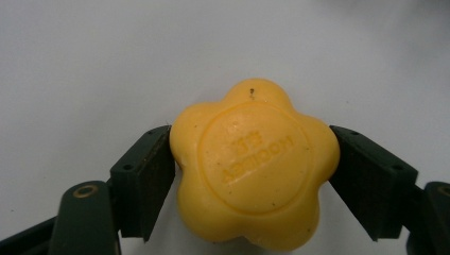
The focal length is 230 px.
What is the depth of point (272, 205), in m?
0.065
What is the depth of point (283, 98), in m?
0.077
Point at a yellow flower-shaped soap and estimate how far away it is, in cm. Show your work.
Position in the image: (255, 151)
Edges: (172, 150), (331, 173)
Size in pixels = √((331 − 172)² + (173 − 150)²) = 161 px
True size ≈ 5.1 cm
Distance from the camera = focal length × true size ÷ size in pixels = 230 × 5.1 ÷ 161 = 7.3 cm
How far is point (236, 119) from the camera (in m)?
0.070
